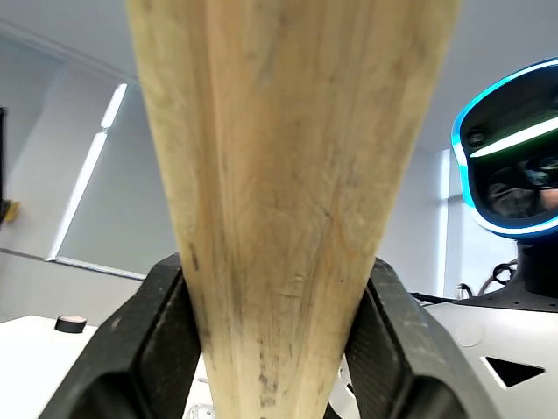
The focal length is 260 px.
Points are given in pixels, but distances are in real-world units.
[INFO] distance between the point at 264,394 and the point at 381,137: 3in
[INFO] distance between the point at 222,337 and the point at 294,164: 2in
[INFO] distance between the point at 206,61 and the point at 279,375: 3in
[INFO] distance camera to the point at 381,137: 2in
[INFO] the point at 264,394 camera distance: 3in
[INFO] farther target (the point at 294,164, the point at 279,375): the point at 279,375
